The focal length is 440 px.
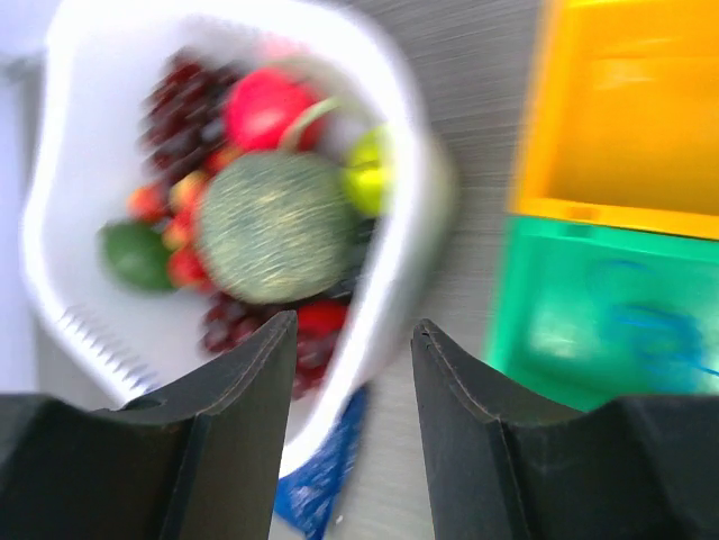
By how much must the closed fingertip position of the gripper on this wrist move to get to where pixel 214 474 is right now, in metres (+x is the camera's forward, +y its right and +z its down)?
(-0.083, -0.020, 0.013)

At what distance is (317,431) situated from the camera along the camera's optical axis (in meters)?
0.248

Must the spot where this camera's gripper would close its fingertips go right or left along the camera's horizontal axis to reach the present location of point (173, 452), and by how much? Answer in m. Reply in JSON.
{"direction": "left", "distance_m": 0.020}

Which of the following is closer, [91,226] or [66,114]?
[66,114]

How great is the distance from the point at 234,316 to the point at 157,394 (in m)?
0.271

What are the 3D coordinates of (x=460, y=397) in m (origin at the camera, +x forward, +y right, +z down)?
(0.079, 0.018, 0.023)

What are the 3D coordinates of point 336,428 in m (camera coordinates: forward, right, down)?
(0.379, -0.021, 0.137)

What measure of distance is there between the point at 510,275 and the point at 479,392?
0.611 feet

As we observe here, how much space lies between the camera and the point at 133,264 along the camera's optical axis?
0.402 metres

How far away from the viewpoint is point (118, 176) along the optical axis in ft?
1.402

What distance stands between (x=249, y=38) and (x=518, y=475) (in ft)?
0.931

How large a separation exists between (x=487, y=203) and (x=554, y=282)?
0.076 meters

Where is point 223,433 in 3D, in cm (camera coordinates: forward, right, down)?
(7.1, -2.2, 2.6)

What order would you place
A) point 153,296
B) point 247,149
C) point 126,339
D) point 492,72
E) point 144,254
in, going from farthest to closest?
1. point 153,296
2. point 144,254
3. point 126,339
4. point 247,149
5. point 492,72

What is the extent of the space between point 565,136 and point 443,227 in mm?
108

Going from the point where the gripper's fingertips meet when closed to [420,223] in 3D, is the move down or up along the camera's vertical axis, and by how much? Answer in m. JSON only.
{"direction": "up", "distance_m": 0.048}

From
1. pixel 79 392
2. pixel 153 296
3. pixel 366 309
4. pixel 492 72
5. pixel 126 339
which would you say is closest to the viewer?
pixel 366 309

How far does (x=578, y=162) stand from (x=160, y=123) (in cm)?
33.8

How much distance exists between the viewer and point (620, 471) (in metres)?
0.037

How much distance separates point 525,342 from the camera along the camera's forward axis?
1.032 ft

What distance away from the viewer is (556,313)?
1.019 feet

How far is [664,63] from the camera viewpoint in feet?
0.882

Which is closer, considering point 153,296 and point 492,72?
point 492,72

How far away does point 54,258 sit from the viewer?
1.309ft

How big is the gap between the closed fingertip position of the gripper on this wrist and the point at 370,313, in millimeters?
82

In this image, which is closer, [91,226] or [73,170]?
[73,170]

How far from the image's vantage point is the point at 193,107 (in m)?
0.386
